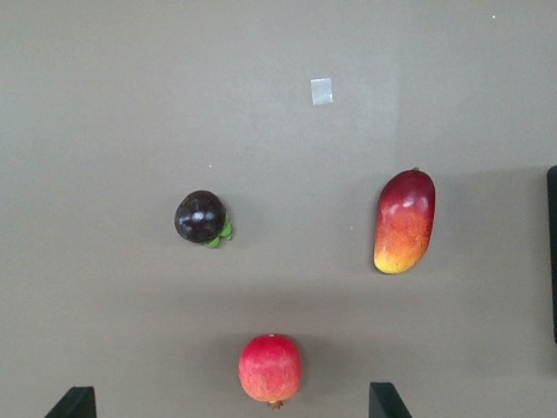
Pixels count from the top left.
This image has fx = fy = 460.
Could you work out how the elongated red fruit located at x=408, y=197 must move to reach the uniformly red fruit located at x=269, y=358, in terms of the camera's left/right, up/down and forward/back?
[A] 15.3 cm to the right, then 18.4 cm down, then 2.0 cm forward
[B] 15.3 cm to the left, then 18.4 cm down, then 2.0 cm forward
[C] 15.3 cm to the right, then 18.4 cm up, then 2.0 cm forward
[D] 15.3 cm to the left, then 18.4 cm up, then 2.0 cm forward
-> B
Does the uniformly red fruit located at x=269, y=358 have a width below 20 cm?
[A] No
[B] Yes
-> B
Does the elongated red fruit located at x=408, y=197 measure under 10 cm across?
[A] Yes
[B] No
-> A
